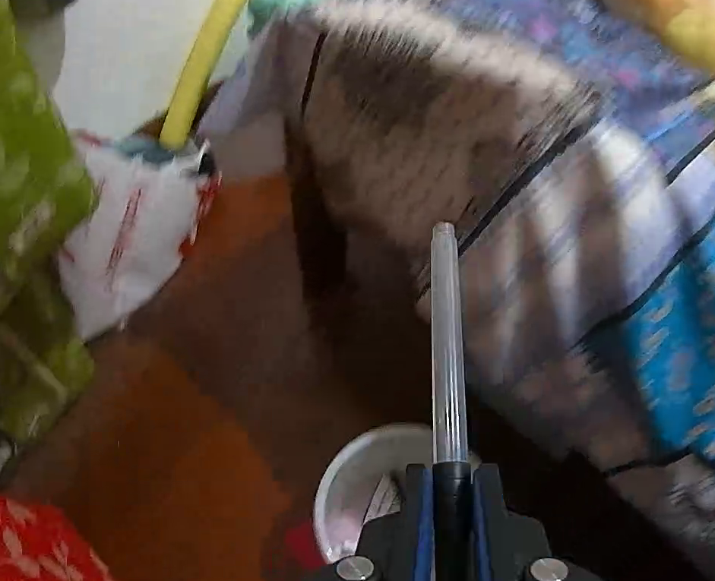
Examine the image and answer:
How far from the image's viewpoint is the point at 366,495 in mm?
577

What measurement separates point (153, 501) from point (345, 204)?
506mm

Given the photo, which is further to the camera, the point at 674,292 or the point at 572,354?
the point at 572,354

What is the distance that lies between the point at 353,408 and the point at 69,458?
486 mm

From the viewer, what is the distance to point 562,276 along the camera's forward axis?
0.291 m

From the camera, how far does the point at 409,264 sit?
15.26 inches

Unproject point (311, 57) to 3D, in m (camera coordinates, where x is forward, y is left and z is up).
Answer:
(0.363, 0.047, 0.198)

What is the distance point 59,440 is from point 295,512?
42.7cm

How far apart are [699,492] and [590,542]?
13.89 inches

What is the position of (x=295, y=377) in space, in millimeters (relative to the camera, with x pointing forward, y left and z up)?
(702, 96, -130)

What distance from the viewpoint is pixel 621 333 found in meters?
0.277

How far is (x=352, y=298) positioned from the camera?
778mm

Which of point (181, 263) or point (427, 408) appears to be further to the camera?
point (181, 263)

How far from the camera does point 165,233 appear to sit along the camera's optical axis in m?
0.743

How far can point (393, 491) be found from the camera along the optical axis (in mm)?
588

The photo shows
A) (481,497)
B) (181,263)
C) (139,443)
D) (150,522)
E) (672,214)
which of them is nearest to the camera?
(481,497)

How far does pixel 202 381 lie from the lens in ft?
2.282

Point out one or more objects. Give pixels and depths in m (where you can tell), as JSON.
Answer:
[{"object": "black cap", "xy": [454, 544], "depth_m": 0.101}, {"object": "red floral box", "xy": [29, 570]}, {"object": "white bin", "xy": [346, 475], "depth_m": 0.477}, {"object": "white bag", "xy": [136, 231], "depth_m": 0.689}, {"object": "fur-trimmed garment", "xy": [439, 72], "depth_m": 0.299}]
